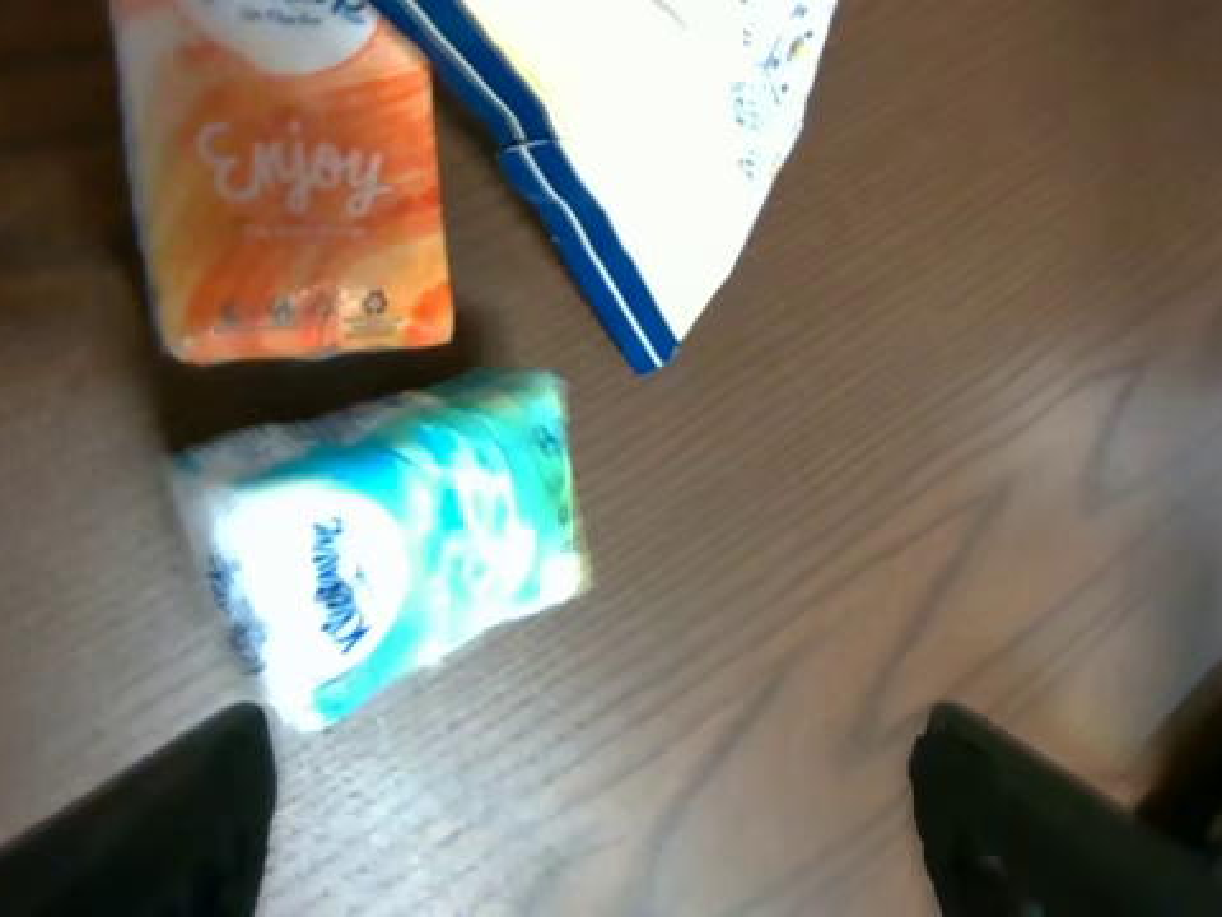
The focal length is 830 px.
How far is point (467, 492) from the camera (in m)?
0.16
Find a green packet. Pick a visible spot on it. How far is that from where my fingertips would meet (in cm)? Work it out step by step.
Where the fingertips would meet: pixel (579, 752), depth ~ 9.5 cm
Green packet: pixel (385, 523), depth ~ 14.4 cm
Forward = object depth - fingertip depth = 14.4 - 9.5 = 4.9 cm
Right of the fingertips ~ -3.4 cm
Down from the fingertips ~ -2.3 cm
Total distance = sqrt(forward**2 + right**2 + down**2) = sqrt(4.9**2 + (-3.4)**2 + (-2.3)**2) = 6.4 cm
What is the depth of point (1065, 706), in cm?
33.0
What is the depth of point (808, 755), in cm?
26.5
